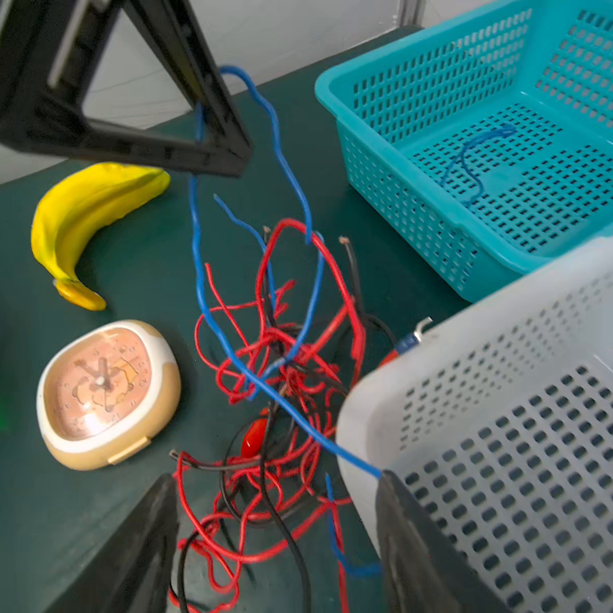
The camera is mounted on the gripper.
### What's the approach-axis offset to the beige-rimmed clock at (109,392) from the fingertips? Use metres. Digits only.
0.145

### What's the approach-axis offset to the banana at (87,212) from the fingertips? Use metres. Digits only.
0.297

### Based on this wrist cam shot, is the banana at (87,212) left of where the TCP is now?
yes

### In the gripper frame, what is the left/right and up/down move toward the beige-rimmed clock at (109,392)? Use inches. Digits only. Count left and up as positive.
(5.0, -3.7)

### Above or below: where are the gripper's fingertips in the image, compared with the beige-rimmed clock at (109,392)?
below

